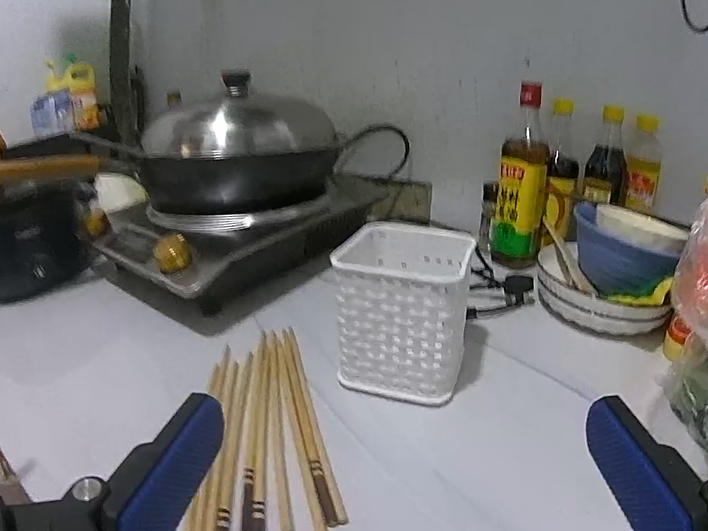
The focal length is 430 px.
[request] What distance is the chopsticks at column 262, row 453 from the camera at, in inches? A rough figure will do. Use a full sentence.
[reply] Looking through the camera, the chopsticks at column 262, row 453 is about 11 in away.
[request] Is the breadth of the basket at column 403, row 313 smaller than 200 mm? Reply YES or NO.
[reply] YES
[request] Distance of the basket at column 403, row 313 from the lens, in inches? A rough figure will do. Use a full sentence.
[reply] The estimated depth of the basket at column 403, row 313 from the camera is 12 in.
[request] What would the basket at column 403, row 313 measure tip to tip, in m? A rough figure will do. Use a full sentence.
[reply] The object referred to as the basket at column 403, row 313 is roughly 0.16 m long.
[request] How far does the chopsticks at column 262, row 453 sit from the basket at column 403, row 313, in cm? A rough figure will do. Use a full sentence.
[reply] In the real scene, the basket at column 403, row 313 and the chopsticks at column 262, row 453 are separated by 15 cm, point to point.
